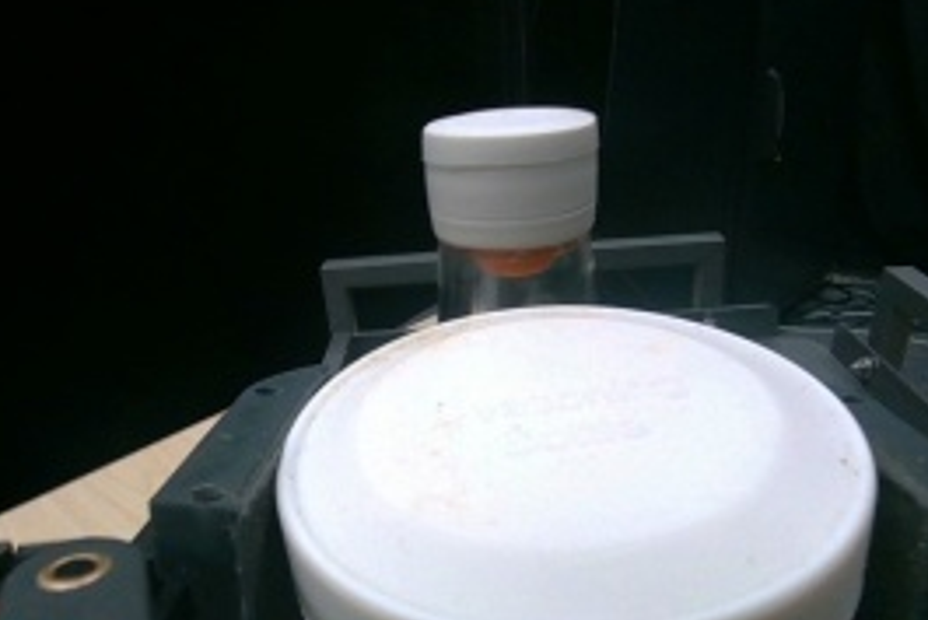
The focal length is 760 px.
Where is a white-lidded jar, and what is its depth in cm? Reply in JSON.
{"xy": [579, 478], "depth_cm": 7.2}
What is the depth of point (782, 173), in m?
1.753
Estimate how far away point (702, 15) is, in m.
1.534
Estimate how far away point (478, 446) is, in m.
0.077
